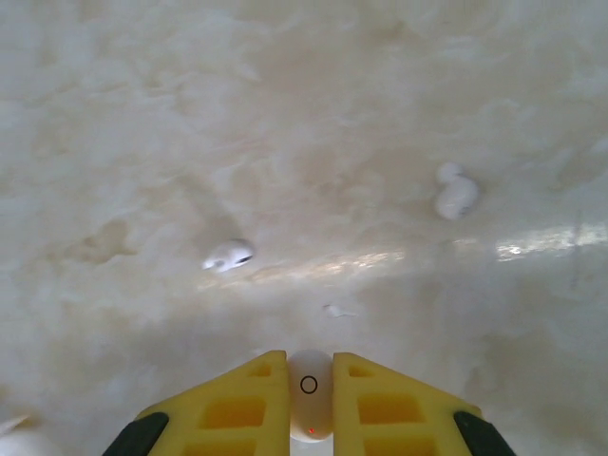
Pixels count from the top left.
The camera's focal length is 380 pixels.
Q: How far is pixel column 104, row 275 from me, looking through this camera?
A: 25.1 centimeters
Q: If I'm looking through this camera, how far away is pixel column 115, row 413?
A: 24.6 centimeters
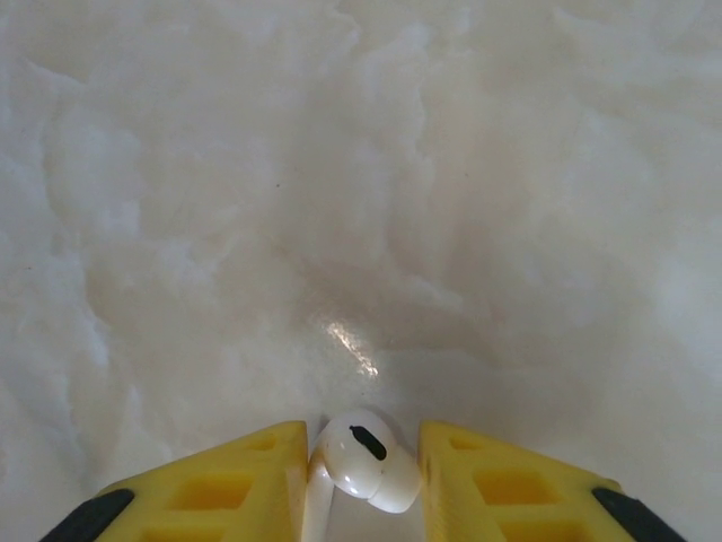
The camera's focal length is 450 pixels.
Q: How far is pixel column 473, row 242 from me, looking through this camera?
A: 10.3 centimeters
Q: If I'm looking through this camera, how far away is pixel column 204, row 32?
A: 12.8 centimeters
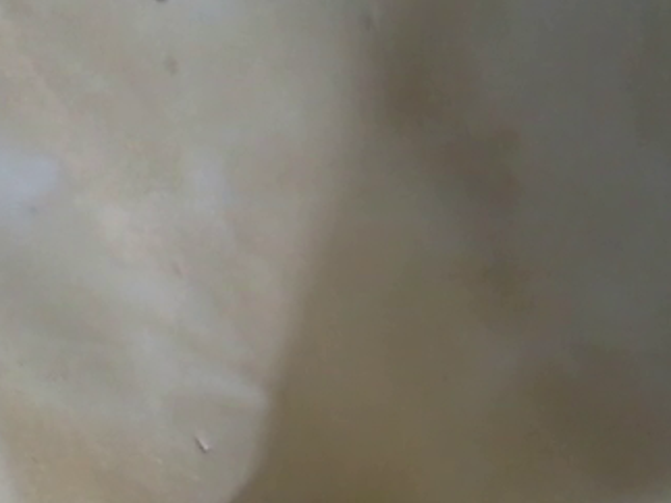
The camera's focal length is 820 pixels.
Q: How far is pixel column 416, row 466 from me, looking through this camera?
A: 8.6 centimeters
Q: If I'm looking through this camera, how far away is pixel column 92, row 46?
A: 7.6 centimeters
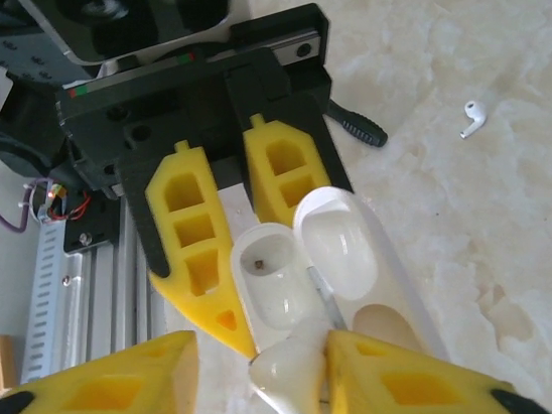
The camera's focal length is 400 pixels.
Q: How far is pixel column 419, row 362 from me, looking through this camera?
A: 7.5 centimeters
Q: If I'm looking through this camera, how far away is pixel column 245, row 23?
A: 13.5 centimeters
